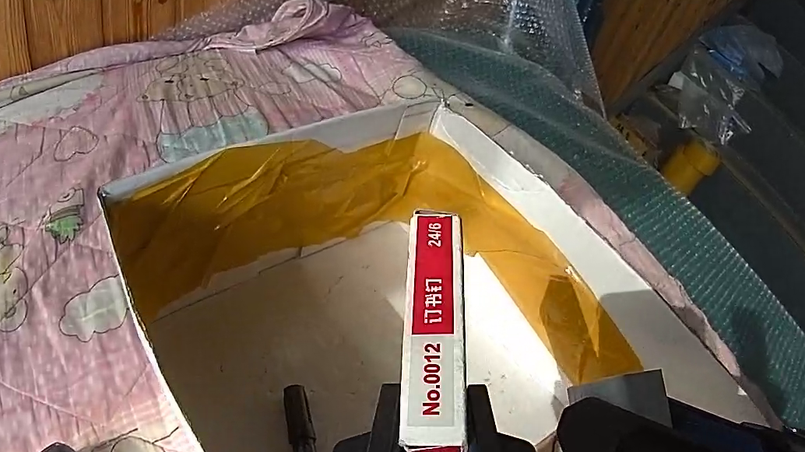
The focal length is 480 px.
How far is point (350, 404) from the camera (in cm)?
28.2
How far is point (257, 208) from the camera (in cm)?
26.2
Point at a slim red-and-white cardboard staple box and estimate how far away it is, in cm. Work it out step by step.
Position in the image: (434, 339)
Endpoints: (403, 351), (465, 352)
Apparent span = sqrt((465 - 403)^2 + (352 - 351)^2) = 62 px
Actual span ≈ 1.4 cm
Depth = focal length * actual span / apparent span = 480 * 1.4 / 62 = 10.8 cm
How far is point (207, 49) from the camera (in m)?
0.482
